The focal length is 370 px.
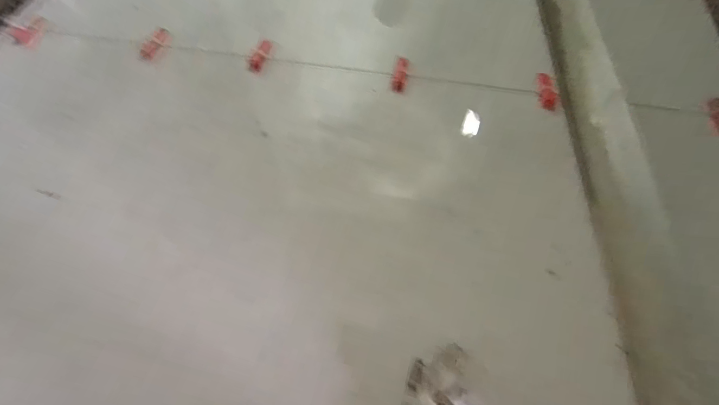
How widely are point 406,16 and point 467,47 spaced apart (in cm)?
132.3

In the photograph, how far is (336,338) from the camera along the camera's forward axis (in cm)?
47.5

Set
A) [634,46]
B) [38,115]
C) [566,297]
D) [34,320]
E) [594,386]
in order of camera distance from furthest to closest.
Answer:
[38,115] → [634,46] → [34,320] → [566,297] → [594,386]

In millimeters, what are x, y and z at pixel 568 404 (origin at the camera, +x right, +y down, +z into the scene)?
(249, 240, 441)

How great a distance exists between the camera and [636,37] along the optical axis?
68.3 centimetres

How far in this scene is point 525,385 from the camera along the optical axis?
0.451 metres

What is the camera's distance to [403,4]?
2.046 meters

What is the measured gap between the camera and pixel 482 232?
1.740 feet

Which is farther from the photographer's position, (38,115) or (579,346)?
(38,115)

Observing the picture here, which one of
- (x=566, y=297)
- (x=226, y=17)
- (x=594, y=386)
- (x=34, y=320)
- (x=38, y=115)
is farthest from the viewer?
(x=226, y=17)

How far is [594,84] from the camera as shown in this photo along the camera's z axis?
0.646m

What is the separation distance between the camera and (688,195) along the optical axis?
0.546 m

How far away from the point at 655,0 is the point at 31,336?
4.011ft

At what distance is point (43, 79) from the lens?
30.40 inches

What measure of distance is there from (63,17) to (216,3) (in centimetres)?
46.5

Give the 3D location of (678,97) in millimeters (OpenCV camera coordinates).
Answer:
(527, -172, 611)

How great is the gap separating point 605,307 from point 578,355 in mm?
74

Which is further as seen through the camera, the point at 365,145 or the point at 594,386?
the point at 365,145

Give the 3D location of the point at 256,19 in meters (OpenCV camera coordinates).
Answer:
(-0.371, -0.656, 1.332)

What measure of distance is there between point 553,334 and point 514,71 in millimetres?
605

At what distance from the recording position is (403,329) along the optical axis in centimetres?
47.3

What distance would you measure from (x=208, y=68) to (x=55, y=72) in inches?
15.50
